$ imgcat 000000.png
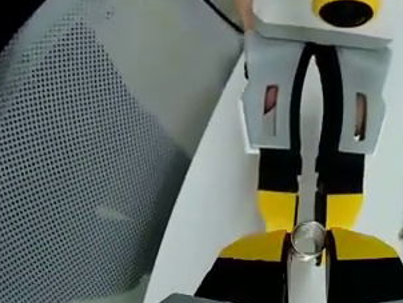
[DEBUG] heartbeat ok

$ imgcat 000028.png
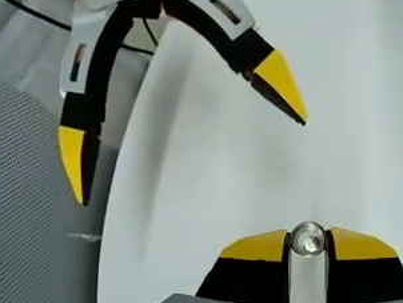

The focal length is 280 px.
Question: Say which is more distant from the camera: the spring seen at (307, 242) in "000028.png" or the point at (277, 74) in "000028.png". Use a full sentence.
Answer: Between the point at (277, 74) in "000028.png" and the spring seen at (307, 242) in "000028.png", the one that lies farther from the camera is the point at (277, 74) in "000028.png".

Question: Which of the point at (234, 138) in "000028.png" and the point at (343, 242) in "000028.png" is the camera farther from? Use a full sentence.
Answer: Between the point at (234, 138) in "000028.png" and the point at (343, 242) in "000028.png", the more distant from the lens is the point at (234, 138) in "000028.png".

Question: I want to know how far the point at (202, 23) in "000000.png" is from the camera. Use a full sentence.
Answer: The point at (202, 23) in "000000.png" has a depth from the camera of 28.4 cm.

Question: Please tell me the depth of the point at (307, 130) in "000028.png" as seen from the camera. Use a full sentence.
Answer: Seen from the camera, the point at (307, 130) in "000028.png" lies at a depth of 25.2 cm.

